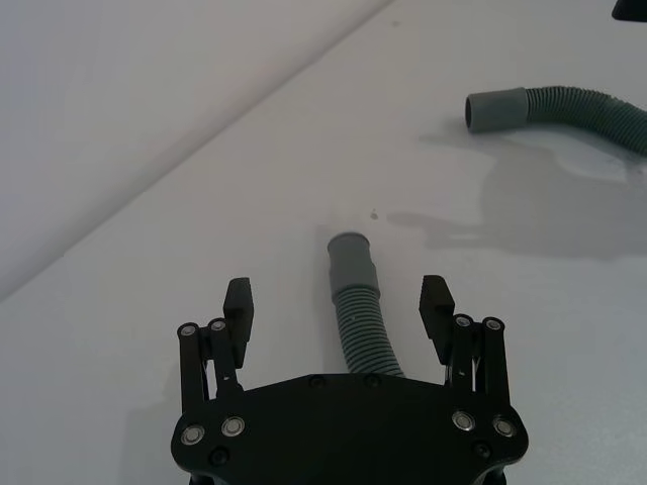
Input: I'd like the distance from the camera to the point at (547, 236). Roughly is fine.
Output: It's roughly 26 cm from the lens.
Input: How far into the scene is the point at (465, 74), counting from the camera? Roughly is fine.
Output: It's about 39 cm away.
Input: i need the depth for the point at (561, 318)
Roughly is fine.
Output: 22 cm from the camera.
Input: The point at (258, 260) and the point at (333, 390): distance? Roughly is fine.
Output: Looks like 15 cm.
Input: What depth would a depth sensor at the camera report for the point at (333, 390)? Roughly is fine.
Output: Its depth is about 10 cm.
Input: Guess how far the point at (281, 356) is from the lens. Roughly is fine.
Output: Around 21 cm.
